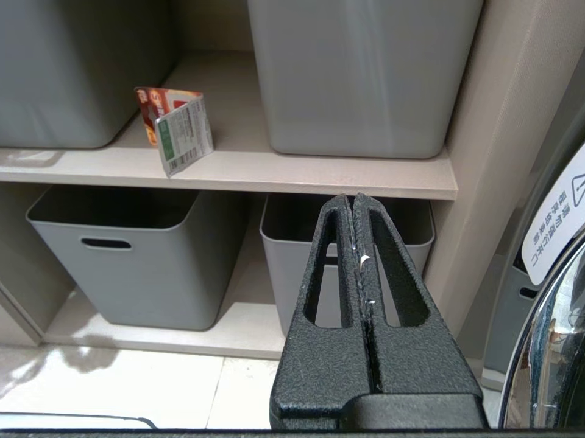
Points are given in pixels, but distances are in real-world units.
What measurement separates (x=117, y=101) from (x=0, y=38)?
14.2cm

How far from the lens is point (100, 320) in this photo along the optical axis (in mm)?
833

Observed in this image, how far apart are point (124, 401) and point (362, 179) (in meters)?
0.620

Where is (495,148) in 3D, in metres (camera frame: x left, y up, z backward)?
(-0.196, 0.069, -0.367)

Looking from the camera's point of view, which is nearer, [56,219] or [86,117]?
[86,117]

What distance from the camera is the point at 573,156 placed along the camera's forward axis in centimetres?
24.0

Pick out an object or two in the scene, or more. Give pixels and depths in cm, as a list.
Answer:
- carton [177, 124]: 48.4 cm

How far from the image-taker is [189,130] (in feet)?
1.652

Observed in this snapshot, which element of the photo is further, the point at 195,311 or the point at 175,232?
the point at 195,311

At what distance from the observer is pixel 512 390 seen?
0.882 feet

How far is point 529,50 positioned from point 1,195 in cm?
79.6

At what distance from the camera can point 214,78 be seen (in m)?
0.724

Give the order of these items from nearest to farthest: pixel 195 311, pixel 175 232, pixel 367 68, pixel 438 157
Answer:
pixel 367 68, pixel 438 157, pixel 175 232, pixel 195 311

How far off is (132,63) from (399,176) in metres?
0.430

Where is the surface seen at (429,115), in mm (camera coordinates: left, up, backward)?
(-163, 124, -456)

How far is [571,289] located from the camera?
8.39 inches

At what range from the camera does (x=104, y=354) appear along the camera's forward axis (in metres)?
0.821

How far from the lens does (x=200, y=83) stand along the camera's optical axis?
2.324ft
